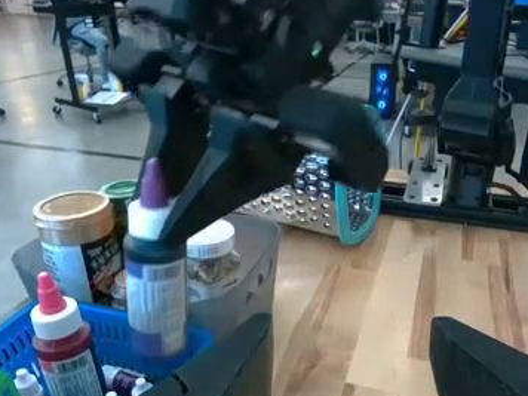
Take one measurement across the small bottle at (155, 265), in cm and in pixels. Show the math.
Actual span ≈ 12.0 cm
Edges: (151, 159), (159, 361)
Span in the image = √((159 - 151)² + (361 - 159)²) = 202 px
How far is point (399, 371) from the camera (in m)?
0.39
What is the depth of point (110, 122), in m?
3.91
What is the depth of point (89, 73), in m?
3.98
